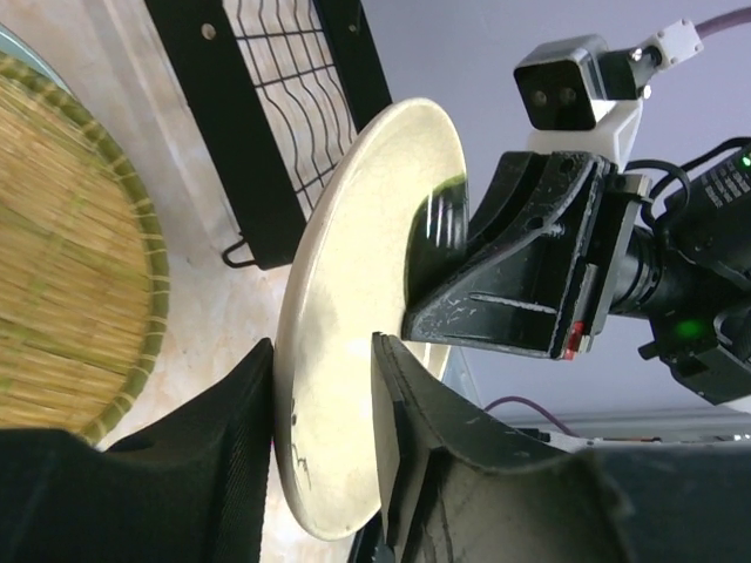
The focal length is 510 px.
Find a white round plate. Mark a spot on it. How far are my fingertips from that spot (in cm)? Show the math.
Where the fingertips would meet: pixel (329, 347), depth ≈ 14.9 cm
White round plate: pixel (344, 298), depth ≈ 18.6 cm
Ahead = object depth − fingertip depth = 18.6 − 14.9 = 3.7 cm
Right of the fingertips ≈ 0.5 cm
Down from the fingertips ≈ -1.3 cm
Straight-line distance = √(ahead² + right² + down²) = √(3.7² + 0.5² + (-1.3)²) = 4.0 cm
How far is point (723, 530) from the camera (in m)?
0.030
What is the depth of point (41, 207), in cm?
22.8
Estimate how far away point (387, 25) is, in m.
0.629
